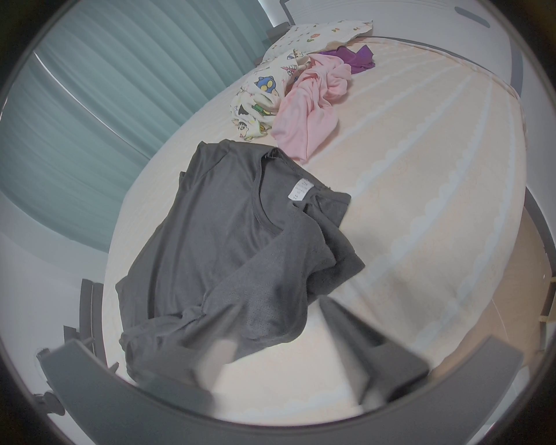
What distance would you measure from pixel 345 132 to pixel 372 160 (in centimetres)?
7.0

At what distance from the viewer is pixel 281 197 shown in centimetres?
18.8

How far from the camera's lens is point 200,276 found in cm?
18.9

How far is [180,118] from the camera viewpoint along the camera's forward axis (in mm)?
1064

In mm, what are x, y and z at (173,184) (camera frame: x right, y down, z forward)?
(-306, -111, 380)

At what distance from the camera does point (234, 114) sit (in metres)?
0.305

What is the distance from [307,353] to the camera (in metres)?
0.108

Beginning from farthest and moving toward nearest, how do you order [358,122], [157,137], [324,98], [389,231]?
[157,137] > [324,98] > [358,122] > [389,231]

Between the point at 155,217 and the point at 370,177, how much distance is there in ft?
1.627

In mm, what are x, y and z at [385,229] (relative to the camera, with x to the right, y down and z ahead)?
(103, 6, 125)

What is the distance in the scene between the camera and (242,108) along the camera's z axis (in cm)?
26.4

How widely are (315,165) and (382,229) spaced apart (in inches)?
4.61

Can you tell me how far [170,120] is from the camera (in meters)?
1.024

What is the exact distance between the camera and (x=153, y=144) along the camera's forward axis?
1.078 meters

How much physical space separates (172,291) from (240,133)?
1.059ft

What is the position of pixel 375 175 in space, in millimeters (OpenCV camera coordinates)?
(113, -54, 149)

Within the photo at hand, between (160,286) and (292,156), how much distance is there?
314 mm

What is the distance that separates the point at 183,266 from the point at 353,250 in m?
0.238

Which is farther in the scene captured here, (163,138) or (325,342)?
(163,138)

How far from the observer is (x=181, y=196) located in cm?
29.2

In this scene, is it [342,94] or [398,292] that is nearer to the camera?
[398,292]

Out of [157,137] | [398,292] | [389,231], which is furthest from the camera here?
[157,137]

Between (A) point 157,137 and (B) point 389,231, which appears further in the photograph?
(A) point 157,137
